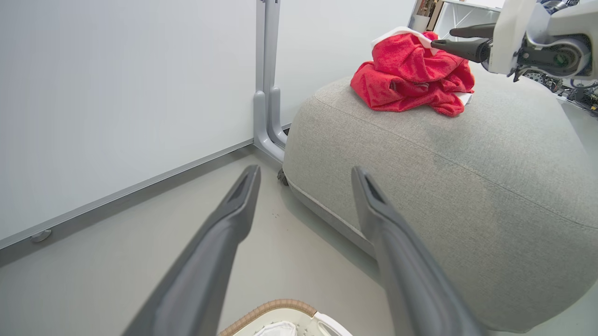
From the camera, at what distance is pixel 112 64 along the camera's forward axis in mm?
400

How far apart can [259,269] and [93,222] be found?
1.369 feet

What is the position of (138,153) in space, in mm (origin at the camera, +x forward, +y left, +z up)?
(511, 370, 17)

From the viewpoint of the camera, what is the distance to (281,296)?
0.460 m

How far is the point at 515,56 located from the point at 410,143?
166mm

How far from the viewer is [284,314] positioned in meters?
0.325

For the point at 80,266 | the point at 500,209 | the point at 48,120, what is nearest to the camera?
the point at 500,209

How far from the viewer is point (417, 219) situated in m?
0.370

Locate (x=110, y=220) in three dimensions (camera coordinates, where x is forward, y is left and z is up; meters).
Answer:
(0.533, 0.459, -0.146)

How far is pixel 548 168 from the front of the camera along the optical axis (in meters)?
0.315

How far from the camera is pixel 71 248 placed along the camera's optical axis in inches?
18.30

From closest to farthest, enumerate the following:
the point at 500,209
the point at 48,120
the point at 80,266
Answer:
the point at 500,209
the point at 48,120
the point at 80,266

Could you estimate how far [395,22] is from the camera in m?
1.129

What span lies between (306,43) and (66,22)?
0.600 metres

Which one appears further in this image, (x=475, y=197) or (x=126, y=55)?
(x=126, y=55)

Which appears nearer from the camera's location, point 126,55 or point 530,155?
point 530,155

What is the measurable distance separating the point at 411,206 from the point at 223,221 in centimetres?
36.6

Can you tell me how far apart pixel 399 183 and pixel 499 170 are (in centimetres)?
13.6

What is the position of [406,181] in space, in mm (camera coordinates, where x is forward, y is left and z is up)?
(364, -172, -34)

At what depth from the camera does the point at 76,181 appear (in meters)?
0.441

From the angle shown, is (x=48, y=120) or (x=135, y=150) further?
(x=135, y=150)

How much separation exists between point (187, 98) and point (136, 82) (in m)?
0.112

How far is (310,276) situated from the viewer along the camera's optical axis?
503 millimetres
